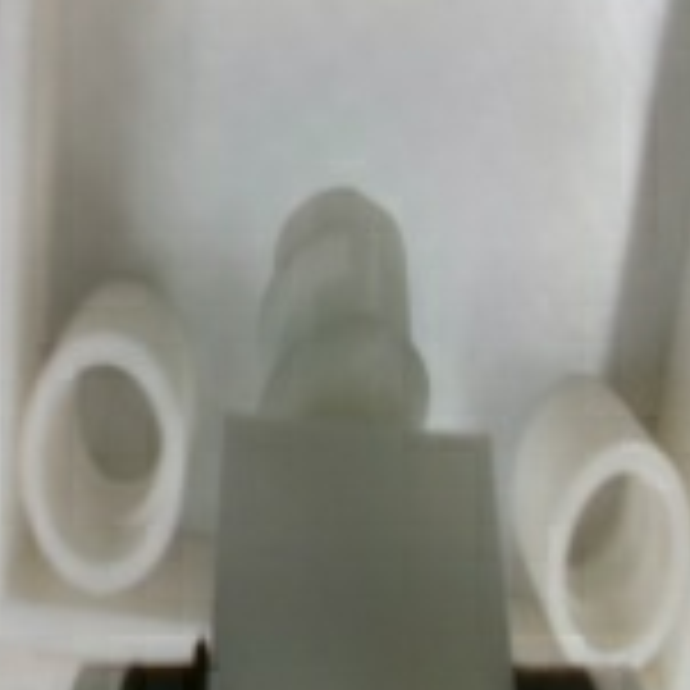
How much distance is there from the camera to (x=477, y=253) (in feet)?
0.60

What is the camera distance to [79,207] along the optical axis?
0.546ft

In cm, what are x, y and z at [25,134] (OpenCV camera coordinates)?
(-6.5, -2.4, 14.2)

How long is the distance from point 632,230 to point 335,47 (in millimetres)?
79

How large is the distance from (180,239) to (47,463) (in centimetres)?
4.2

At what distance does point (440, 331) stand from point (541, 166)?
3.3 cm

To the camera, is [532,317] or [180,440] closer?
[180,440]

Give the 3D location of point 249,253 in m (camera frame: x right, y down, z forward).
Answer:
(-0.023, -0.013, 0.174)

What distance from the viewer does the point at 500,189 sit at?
7.09 inches

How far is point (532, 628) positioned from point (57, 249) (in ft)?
0.42

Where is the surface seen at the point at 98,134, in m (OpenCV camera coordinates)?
(-0.057, -0.027, 0.164)

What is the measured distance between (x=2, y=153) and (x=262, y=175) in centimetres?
5.8

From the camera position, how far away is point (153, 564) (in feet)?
0.56

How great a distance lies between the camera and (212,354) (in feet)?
0.58

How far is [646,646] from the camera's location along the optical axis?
0.17 m

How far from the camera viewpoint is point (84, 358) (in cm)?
14.7

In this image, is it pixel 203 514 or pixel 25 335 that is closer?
pixel 25 335

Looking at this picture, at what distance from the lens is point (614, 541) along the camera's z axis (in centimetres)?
19.2

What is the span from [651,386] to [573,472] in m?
0.04

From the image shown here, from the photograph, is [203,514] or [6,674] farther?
[203,514]

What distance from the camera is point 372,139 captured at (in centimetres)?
17.4
